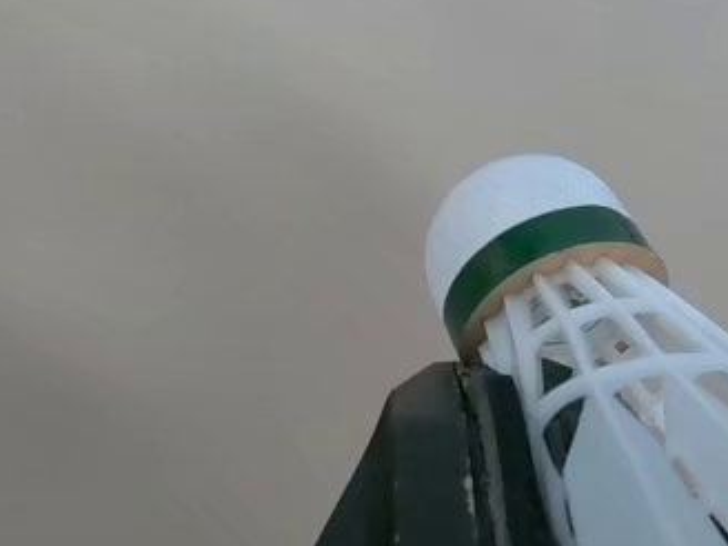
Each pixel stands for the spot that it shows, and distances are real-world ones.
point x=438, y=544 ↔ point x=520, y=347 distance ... 2.8 cm
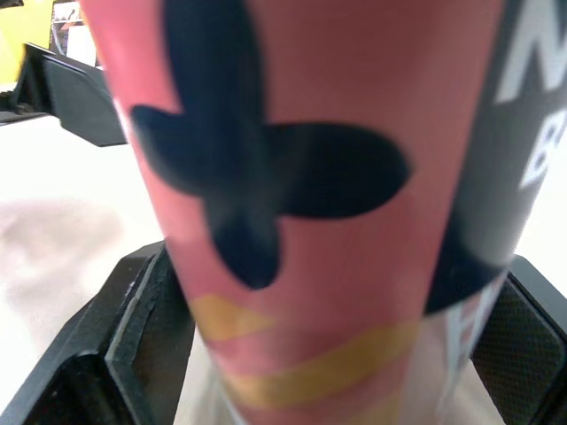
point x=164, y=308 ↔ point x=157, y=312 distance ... 0.3 cm
